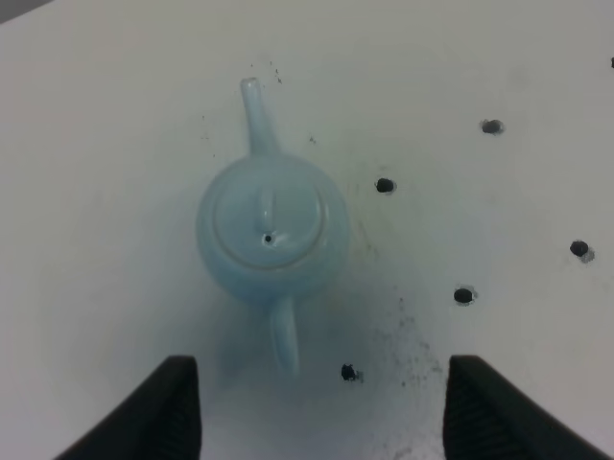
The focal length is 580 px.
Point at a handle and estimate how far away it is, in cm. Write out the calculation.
Position in the image: (285, 340)
Edges: (273, 338), (297, 335)
Size in the image = sqrt((297 - 273)**2 + (338 - 335)**2) = 24 px
True size ~ 1.2 cm
Distance from the camera = focal length * true size / size in the image = 580 * 1.2 / 24 = 29.0 cm
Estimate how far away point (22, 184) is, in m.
0.333
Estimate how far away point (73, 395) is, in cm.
30.4
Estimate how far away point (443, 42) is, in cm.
33.7
